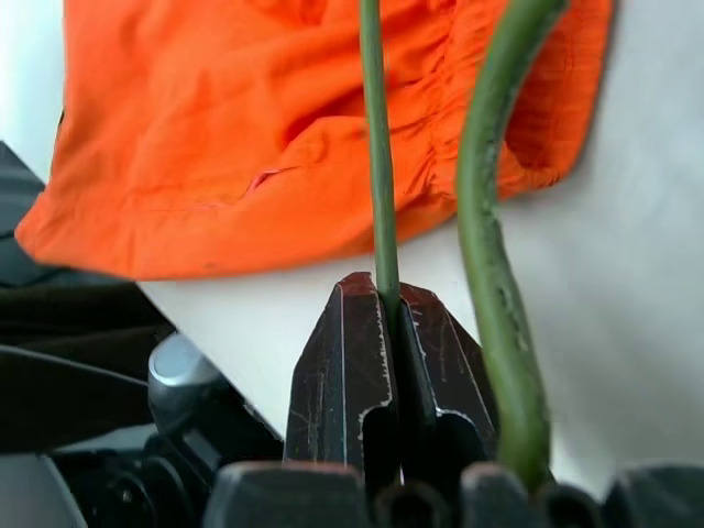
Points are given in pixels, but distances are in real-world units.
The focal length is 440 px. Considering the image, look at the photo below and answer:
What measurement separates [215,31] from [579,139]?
163 mm

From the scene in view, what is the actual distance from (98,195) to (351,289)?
0.759ft

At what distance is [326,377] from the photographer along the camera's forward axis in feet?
0.206

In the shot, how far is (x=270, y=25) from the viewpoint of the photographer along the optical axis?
18.3cm

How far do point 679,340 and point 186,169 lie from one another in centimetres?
19.6

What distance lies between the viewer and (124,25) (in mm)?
227

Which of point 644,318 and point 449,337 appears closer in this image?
point 449,337

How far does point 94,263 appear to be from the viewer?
25.2cm

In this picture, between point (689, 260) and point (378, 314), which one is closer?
point (378, 314)

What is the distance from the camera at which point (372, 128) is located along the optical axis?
0.081m

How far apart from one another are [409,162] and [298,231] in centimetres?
5.0

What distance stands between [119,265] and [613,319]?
9.10 inches

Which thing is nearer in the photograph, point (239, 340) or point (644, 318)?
point (644, 318)

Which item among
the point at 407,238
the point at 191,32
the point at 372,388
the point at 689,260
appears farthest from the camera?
the point at 191,32

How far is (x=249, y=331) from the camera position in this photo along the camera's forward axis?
189mm

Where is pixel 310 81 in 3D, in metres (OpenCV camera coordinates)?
(-0.014, -0.070, 0.168)

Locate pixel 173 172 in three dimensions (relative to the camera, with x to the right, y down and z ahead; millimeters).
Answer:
(-83, -44, 209)

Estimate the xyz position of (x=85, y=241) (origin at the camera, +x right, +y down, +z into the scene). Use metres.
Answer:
(-0.156, -0.013, 0.259)

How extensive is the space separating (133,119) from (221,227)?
3.94 inches

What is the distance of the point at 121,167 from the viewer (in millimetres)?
241

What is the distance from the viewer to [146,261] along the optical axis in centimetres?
22.2

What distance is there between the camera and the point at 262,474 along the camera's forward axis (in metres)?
0.046

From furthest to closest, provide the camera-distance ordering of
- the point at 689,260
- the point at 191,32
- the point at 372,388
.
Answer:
the point at 191,32
the point at 689,260
the point at 372,388
